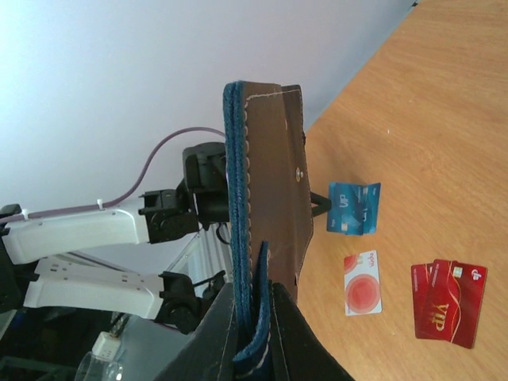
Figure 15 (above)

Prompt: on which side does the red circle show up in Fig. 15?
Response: right

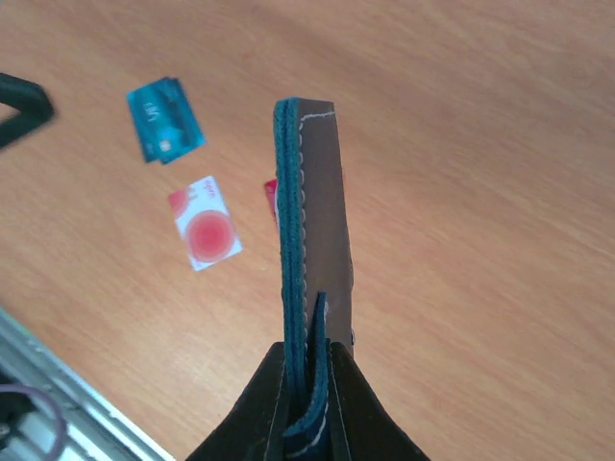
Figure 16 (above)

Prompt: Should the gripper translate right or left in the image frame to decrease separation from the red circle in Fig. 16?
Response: left

